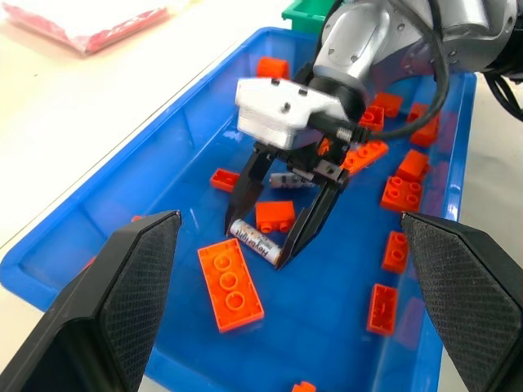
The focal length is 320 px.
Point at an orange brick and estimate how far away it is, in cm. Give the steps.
Location: (237, 305)
Opposite edges: (217, 243), (243, 325)
Size in the image = sqrt((243 - 217)^2 + (325 - 243)^2) = 86 px
Actual size ≈ 5.9 cm
Depth = focal length * actual size / size in the image = 320 * 5.9 / 86 = 22.0 cm
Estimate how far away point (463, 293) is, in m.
0.070
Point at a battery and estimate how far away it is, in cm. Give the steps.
Location: (242, 230)
Opposite edges: (233, 223), (278, 257)
Size in the image = sqrt((278 - 233)^2 + (257 - 223)^2) = 56 px
Actual size ≈ 4.3 cm
Depth = focal length * actual size / size in the image = 320 * 4.3 / 56 = 24.6 cm
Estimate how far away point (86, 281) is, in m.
0.061
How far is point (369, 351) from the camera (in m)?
0.196
